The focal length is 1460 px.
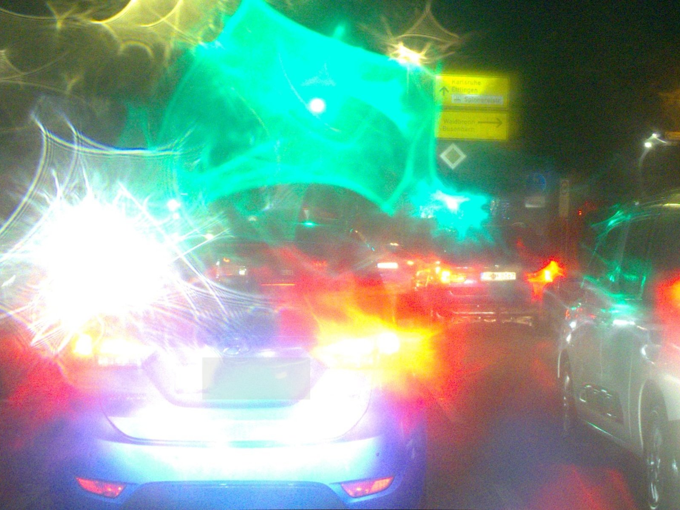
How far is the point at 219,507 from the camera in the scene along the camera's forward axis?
6013mm

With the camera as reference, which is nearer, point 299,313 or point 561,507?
point 299,313

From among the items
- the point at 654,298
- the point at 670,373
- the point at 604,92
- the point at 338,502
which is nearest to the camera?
the point at 338,502

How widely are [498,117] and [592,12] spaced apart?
4.07 metres

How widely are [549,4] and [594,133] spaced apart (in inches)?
216

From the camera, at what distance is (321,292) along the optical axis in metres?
6.18

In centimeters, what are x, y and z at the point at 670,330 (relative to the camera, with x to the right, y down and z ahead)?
(158, 36, 698)

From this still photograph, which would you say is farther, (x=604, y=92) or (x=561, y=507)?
(x=604, y=92)

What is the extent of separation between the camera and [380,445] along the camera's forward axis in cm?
615

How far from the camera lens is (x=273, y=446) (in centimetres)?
610

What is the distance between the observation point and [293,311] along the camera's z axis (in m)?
6.14

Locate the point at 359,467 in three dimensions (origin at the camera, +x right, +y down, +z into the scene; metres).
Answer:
(0.08, 0.89, 6.13)

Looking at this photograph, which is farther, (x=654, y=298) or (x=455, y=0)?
(x=455, y=0)

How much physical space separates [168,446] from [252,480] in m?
0.38

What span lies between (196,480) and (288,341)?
0.69m

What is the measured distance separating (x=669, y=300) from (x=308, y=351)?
1.95 metres

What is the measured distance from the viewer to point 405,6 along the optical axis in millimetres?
43147

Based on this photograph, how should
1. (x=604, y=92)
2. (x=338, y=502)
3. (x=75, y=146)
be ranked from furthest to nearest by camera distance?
1. (x=604, y=92)
2. (x=75, y=146)
3. (x=338, y=502)

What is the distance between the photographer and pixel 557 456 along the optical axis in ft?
34.5

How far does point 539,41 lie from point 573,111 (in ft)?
7.57

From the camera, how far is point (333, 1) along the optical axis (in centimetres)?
4295

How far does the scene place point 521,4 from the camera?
141ft

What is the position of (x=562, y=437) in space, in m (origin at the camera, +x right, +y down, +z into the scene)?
(1.71, 1.39, 11.17)
